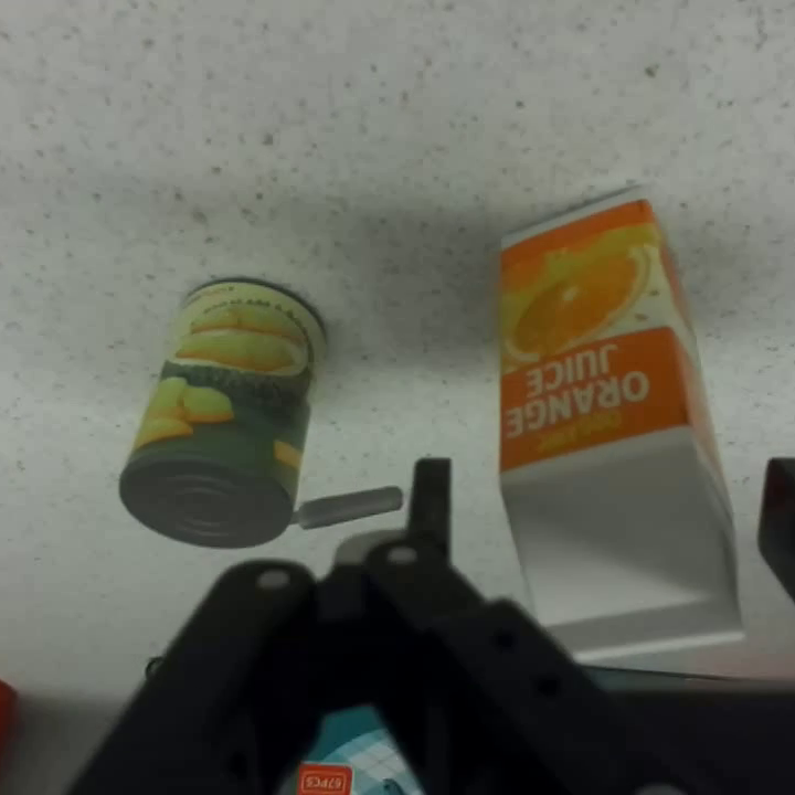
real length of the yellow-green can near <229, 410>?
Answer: Roughly 0.073 m.
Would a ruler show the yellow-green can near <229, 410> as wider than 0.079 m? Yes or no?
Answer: No.
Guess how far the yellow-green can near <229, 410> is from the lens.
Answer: The yellow-green can near <229, 410> sits about 0.197 m away.
